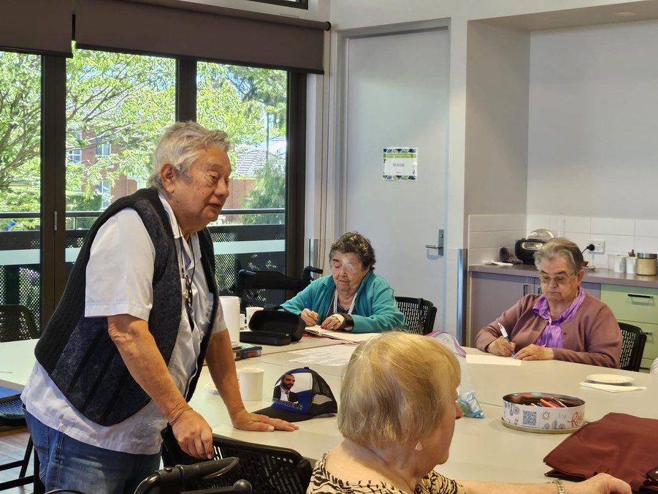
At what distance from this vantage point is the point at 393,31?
6399mm

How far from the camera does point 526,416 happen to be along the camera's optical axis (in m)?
2.64

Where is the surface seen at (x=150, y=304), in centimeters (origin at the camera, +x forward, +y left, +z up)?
(216, 42, -14)

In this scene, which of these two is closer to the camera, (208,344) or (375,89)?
(208,344)

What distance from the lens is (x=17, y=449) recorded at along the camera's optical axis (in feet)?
16.2

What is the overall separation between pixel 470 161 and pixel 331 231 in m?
1.23

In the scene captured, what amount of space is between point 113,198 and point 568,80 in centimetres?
315

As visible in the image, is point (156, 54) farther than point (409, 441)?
Yes

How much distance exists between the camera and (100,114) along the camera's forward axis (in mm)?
5589

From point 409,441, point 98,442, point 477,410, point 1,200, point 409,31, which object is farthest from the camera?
point 409,31

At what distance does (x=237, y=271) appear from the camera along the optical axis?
249 inches

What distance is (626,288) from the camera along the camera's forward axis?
546 centimetres

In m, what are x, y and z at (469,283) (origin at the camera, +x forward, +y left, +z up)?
(6.11, -0.92, -0.24)

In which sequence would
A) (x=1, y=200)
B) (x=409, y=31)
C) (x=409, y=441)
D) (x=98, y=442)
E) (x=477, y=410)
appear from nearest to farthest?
(x=409, y=441) → (x=98, y=442) → (x=477, y=410) → (x=1, y=200) → (x=409, y=31)

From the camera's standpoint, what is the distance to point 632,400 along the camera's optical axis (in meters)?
3.04

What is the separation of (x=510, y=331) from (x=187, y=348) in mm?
2211

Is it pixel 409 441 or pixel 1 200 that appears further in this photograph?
pixel 1 200

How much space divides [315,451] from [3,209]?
3471 mm

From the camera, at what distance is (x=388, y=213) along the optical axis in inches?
258

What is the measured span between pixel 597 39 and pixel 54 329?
4.86 meters

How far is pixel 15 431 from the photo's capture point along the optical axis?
536cm

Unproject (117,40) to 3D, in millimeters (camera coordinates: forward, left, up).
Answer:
(5410, 1247, 1219)

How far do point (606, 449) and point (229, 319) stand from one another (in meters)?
1.71
